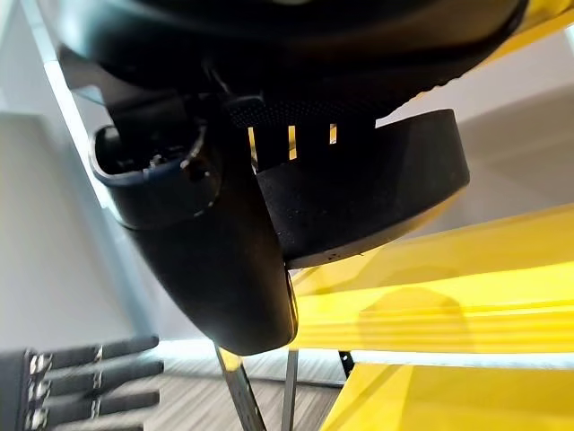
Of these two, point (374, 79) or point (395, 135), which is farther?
point (395, 135)

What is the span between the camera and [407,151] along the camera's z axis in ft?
0.27

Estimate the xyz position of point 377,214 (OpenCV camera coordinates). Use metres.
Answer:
(0.028, -0.003, 0.082)

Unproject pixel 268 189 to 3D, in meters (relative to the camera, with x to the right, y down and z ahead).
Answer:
(-0.006, -0.011, 0.088)

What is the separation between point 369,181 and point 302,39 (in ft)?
0.16

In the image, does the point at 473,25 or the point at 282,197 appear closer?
the point at 473,25

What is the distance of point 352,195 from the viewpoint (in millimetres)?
84

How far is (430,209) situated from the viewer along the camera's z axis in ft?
0.27

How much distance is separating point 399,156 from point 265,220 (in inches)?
1.81

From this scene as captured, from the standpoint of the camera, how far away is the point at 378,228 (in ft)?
0.27

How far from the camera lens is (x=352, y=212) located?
0.08 meters

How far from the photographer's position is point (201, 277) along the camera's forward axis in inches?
2.67

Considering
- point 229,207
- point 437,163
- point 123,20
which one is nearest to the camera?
point 123,20

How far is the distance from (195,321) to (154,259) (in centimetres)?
2.5

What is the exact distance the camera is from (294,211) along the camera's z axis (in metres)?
0.09

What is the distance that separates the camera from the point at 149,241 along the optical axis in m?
0.06

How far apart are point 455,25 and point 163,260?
0.243ft

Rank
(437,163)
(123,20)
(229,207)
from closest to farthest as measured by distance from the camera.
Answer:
1. (123,20)
2. (229,207)
3. (437,163)

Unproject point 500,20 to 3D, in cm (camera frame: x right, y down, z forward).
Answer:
(3.7, -3.5, 4.6)

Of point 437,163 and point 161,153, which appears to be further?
point 437,163

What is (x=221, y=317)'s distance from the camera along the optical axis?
78 mm

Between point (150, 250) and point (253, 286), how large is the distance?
0.03 meters
